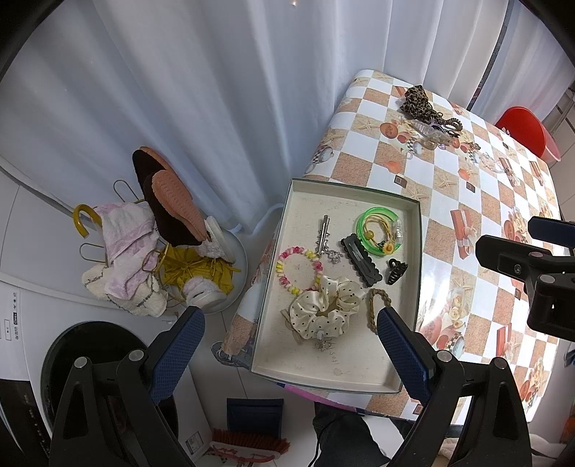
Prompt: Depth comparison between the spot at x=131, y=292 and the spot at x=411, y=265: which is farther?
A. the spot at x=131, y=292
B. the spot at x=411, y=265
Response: A. the spot at x=131, y=292

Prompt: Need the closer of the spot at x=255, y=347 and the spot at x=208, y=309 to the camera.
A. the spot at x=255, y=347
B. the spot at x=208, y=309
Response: A. the spot at x=255, y=347

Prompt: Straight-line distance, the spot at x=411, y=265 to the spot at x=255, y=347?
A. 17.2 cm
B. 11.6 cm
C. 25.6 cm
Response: C. 25.6 cm

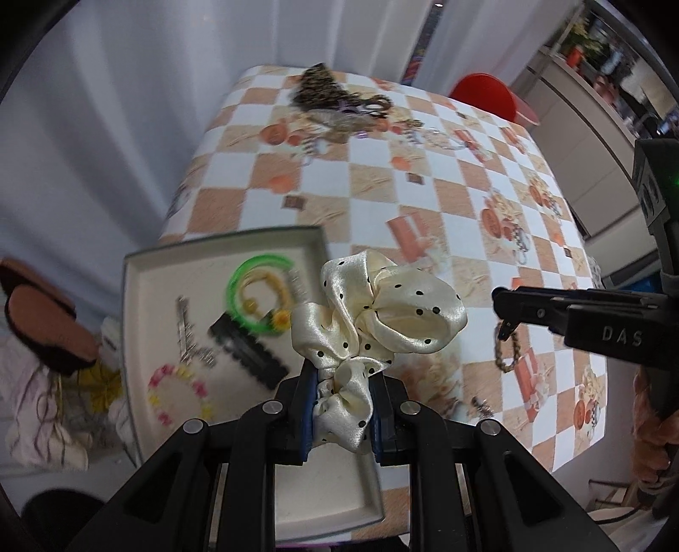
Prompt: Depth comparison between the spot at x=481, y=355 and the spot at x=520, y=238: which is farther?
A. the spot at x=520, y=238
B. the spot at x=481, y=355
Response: A. the spot at x=520, y=238

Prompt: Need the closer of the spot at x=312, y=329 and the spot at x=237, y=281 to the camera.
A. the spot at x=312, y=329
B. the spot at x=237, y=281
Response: A. the spot at x=312, y=329

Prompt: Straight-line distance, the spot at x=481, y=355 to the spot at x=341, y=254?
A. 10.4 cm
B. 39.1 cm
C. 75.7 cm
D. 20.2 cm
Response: D. 20.2 cm

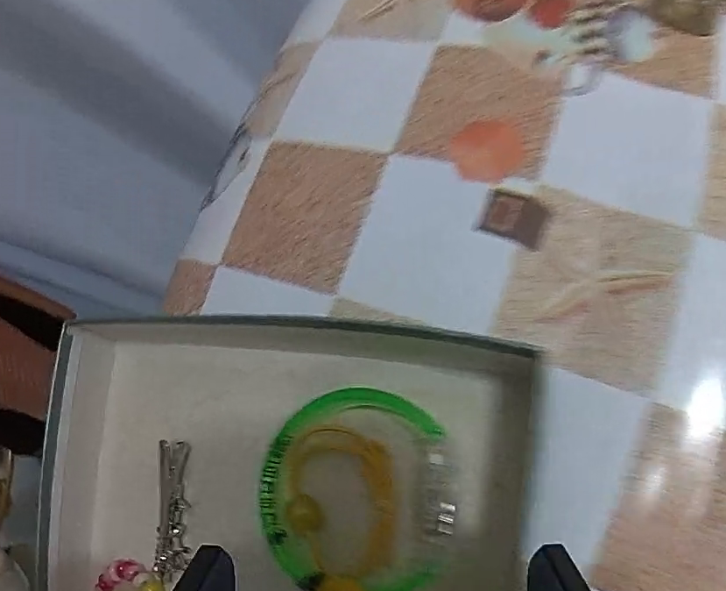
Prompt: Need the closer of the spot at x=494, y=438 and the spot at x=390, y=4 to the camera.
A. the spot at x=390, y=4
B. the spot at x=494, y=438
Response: B. the spot at x=494, y=438

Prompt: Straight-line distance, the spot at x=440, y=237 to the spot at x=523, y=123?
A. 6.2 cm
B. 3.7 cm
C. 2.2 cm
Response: A. 6.2 cm

